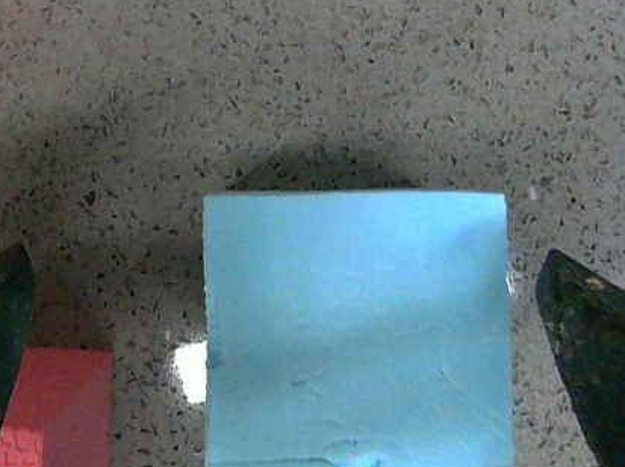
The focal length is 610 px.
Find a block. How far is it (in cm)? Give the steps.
Location: (354, 340)
Edges: (207, 342), (511, 340)
Size in the image = √((511 - 207)² + (342 - 340)²) = 304 px
Real size ≈ 5.7 cm
Depth = focal length · real size / size in the image = 610 · 5.7 / 304 = 11.4 cm
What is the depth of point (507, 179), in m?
0.175
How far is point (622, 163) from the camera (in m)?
0.174
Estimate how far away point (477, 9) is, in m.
0.179
